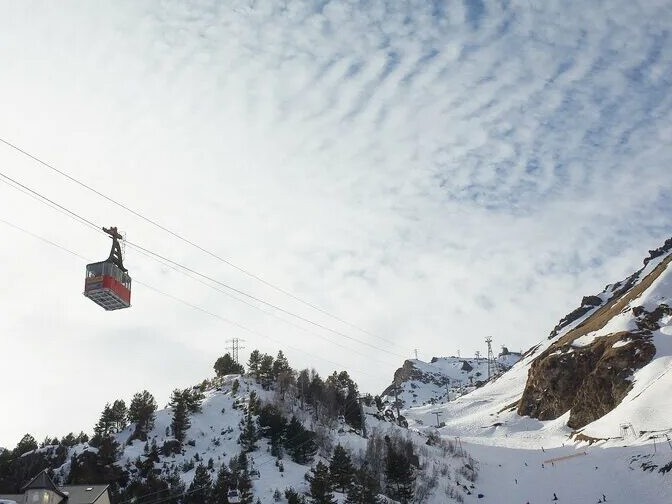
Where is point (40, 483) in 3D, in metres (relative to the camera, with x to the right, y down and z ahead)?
(-26.74, 21.00, 59.64)

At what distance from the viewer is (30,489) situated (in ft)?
195

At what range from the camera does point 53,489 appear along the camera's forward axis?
60396mm

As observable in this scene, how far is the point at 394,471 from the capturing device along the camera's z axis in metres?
81.2

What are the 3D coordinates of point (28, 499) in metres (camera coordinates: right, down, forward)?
(-27.51, 22.20, 58.92)

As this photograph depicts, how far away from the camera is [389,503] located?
80211 millimetres

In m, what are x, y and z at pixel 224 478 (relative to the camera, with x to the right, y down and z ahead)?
(-13.25, 26.76, 79.52)

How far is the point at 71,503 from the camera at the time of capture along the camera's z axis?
6066 cm

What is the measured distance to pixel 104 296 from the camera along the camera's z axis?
31768 millimetres

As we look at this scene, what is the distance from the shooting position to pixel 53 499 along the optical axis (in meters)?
60.1

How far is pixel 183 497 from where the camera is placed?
253 ft

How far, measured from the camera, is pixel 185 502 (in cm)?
7653
